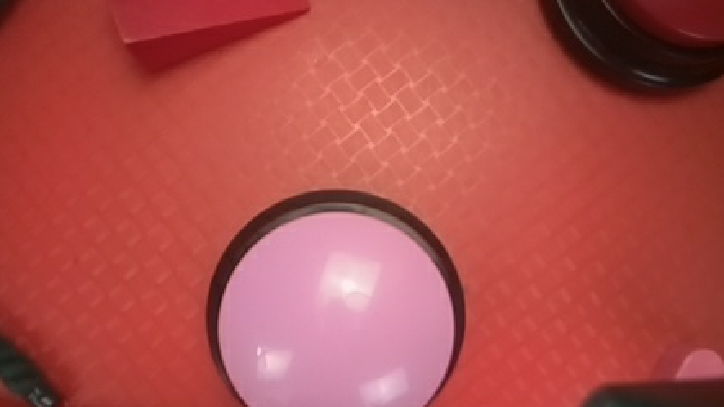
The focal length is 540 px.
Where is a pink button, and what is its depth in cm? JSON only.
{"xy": [337, 324], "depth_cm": 15.7}
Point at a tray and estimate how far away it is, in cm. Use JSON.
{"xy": [67, 188], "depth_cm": 18.7}
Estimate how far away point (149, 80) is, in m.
0.19
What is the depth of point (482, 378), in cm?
19.8
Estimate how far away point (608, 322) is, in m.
0.20
